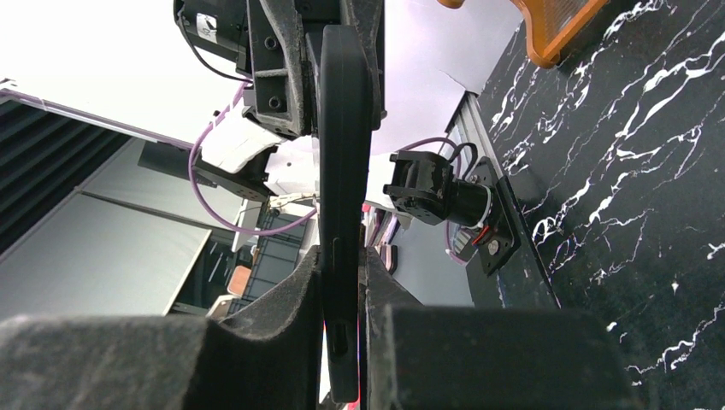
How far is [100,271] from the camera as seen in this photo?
2.68m

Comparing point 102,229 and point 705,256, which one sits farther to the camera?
point 102,229

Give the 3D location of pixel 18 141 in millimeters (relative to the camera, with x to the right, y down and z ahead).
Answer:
(-2265, -444, 2410)

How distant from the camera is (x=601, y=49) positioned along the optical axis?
391mm

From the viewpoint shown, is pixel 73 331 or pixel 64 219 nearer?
pixel 73 331

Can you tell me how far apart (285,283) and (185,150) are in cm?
92.6

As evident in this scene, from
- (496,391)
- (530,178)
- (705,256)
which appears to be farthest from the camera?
(530,178)

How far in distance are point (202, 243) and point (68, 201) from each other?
1.09 meters

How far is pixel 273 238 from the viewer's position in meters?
2.87

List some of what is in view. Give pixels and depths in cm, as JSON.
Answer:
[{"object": "phone", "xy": [343, 128], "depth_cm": 8.7}]

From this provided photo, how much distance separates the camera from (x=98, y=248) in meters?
2.77

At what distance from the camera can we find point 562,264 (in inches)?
14.05

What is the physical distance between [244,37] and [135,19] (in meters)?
0.56

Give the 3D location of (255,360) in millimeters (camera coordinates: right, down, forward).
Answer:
(-14, 20, 48)

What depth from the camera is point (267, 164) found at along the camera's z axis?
0.54 metres

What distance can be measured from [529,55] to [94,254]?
3213mm

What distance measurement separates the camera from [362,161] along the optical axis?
0.09 m

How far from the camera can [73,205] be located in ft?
9.54
